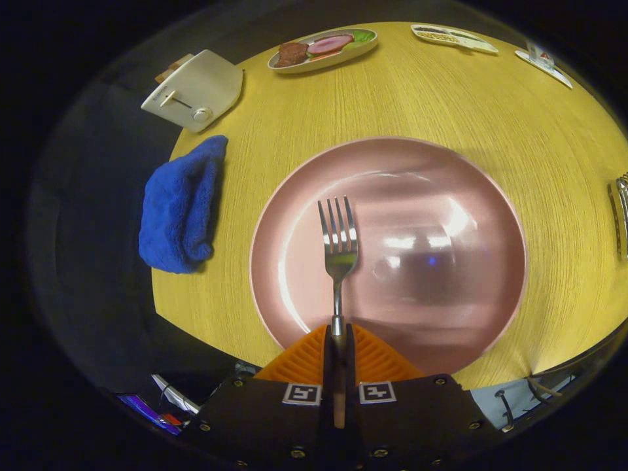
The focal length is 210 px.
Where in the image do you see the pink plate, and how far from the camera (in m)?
(388, 196), 0.144 m

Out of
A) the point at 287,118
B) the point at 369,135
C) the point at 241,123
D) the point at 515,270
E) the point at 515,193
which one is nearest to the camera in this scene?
the point at 515,270

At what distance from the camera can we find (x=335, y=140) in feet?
0.610

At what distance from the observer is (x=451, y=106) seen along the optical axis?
139 mm

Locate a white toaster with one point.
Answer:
[195,91]

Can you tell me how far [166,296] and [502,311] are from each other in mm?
436

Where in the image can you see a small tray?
[453,37]

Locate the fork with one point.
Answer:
[339,243]

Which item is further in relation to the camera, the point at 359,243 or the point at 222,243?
the point at 222,243

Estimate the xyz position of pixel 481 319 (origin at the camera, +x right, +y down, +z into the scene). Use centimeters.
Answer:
(10.6, 6.2, 9.6)

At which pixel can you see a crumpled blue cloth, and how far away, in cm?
(178,209), 19.5 cm

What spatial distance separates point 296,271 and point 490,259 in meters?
0.142

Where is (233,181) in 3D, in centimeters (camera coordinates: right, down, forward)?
(-9.9, -7.5, 24.0)

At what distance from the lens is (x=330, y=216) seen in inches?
6.16

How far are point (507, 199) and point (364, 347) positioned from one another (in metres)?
0.131

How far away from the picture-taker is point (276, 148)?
0.218m

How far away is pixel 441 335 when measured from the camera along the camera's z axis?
11.0 cm

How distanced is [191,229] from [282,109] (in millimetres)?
201

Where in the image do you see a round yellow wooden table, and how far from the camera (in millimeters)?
[441,104], 144 millimeters

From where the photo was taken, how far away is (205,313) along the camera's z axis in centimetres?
23.2

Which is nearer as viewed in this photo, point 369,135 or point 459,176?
point 459,176

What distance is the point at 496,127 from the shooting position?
0.116 meters

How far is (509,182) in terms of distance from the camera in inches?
4.33
